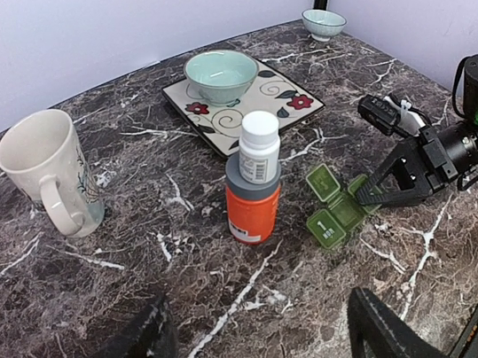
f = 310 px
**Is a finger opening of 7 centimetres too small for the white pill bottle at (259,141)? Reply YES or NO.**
NO

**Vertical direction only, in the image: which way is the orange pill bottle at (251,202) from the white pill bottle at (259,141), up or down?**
Down

